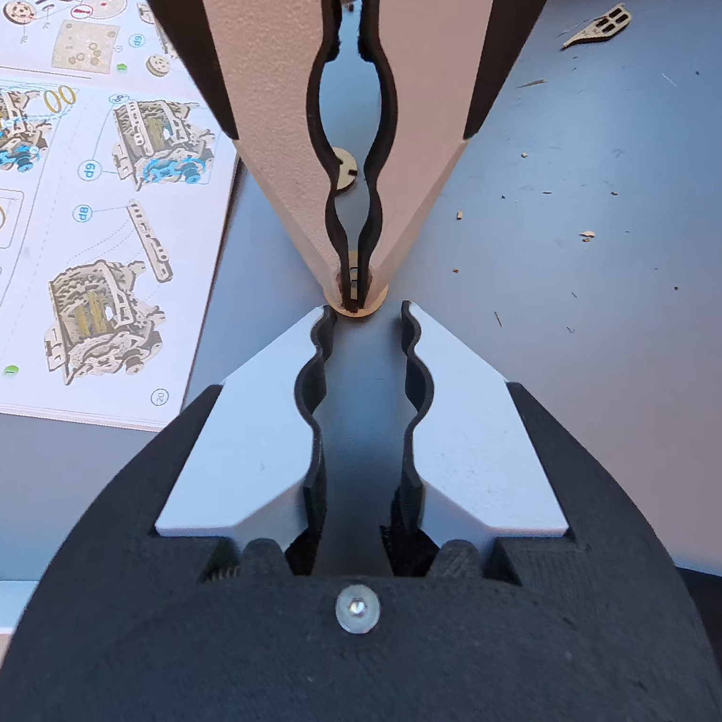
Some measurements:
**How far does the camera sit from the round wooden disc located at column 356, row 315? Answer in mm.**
153 mm

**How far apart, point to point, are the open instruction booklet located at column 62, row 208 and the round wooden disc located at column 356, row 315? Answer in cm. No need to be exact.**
13 cm

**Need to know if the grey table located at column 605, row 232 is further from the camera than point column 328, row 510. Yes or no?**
yes

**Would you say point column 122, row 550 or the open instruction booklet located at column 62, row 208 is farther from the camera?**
the open instruction booklet located at column 62, row 208

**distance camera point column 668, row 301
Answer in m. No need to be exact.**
0.16 m

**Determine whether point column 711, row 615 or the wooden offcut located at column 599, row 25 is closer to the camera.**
point column 711, row 615

